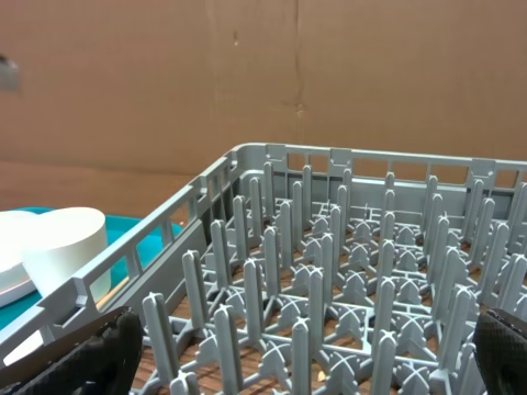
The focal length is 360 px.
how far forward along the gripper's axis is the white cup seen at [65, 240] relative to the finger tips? 19.4 cm.
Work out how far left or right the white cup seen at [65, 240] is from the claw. Roughly 21.5 cm left for the white cup seen at [65, 240].
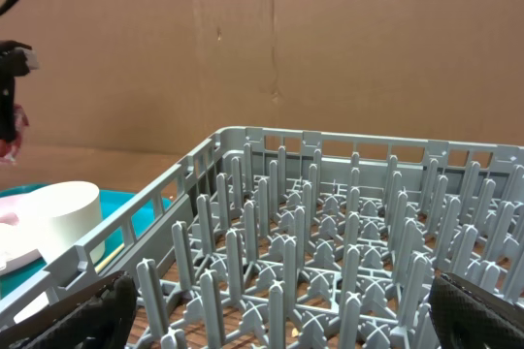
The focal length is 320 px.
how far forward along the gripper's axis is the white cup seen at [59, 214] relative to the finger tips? 18.7 cm.
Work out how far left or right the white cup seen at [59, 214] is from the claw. Roughly 21.9 cm left for the white cup seen at [59, 214].
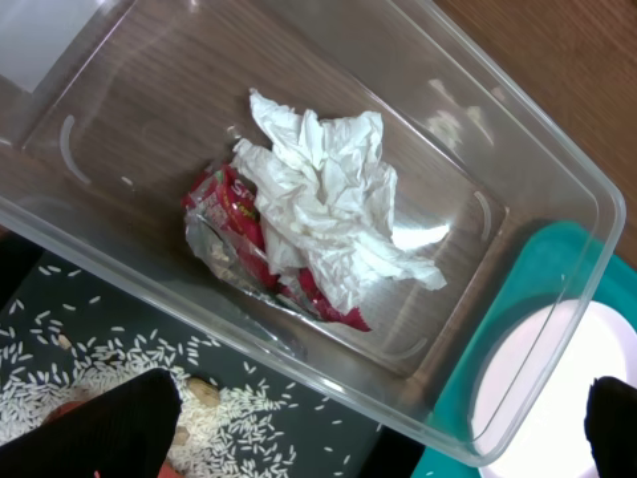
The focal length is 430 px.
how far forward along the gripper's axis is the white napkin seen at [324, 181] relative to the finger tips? 18.5 cm.
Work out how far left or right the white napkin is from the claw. Roughly 3.6 cm left for the white napkin.
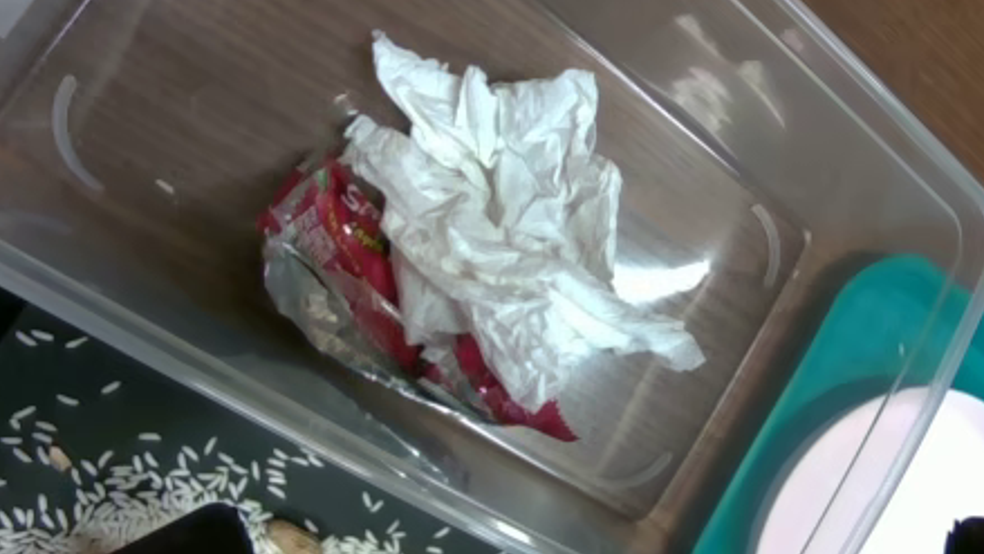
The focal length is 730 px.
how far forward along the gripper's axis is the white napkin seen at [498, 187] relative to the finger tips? 18.5 cm.
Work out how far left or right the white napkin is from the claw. Roughly 3.6 cm left for the white napkin.
